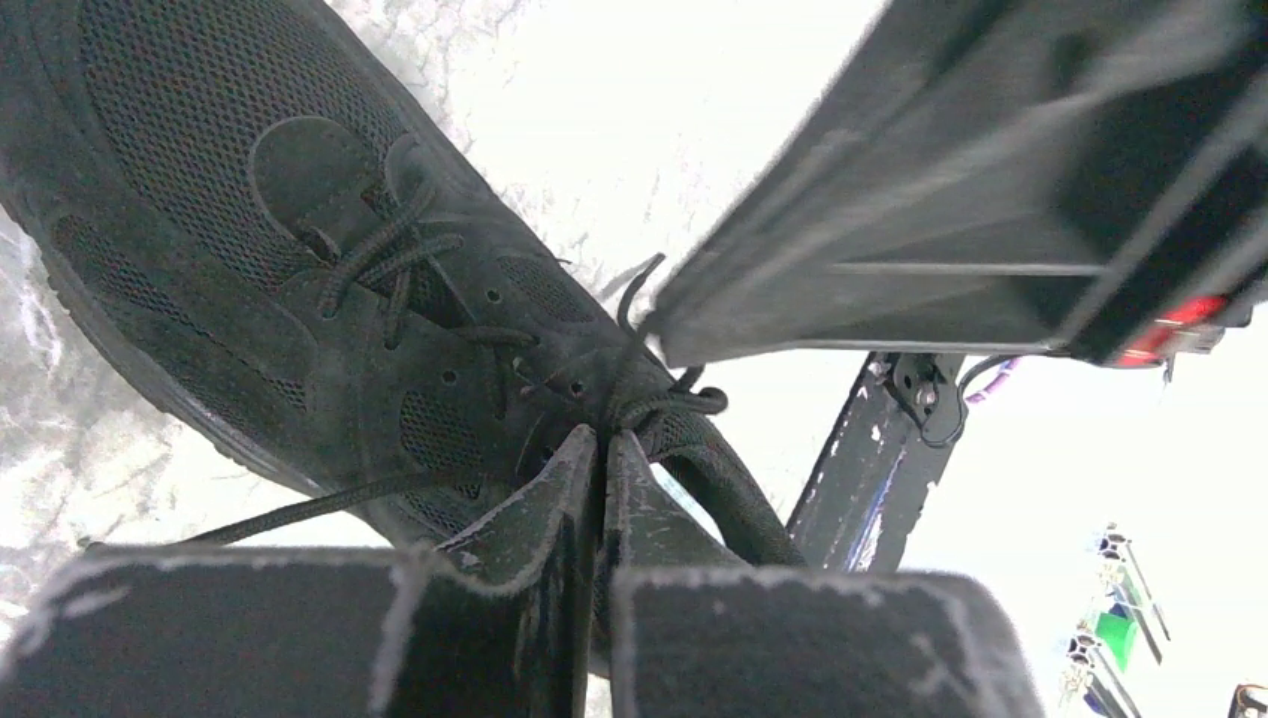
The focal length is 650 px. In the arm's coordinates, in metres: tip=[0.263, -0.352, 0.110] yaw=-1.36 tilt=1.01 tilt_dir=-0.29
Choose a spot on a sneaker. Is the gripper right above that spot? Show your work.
Sneaker: pixel (283, 255)
Where the gripper would land: (439, 397)
Offset right in the image ≈ -0.061 m
Offset up in the image ≈ 0.041 m
Image right, in the arm's axes = (cos(yaw), sin(yaw)) = (cos(-1.36), sin(-1.36)) = (0.209, -0.978)
Image up, in the arm's axes = (-sin(yaw), cos(yaw)) = (0.978, 0.209)
Move = offset right * image right + offset up * image up = -0.061 * (0.209, -0.978) + 0.041 * (0.978, 0.209) = (0.027, 0.068) m
New position = tip + move = (0.263, -0.352) + (0.027, 0.068) = (0.290, -0.284) m
Length of the move = sqrt(0.027^2 + 0.068^2) = 0.073 m
Lined up (within 0.02 m)? 0.073 >= 0.02, so no
